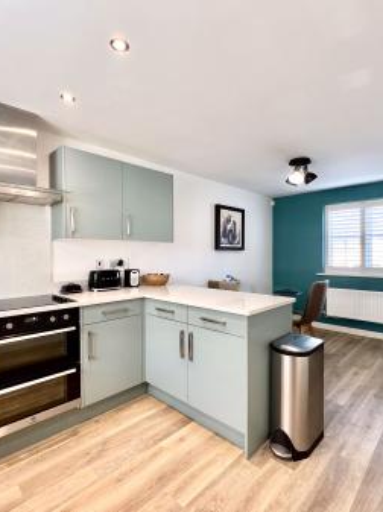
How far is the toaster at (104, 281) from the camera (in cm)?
273.0
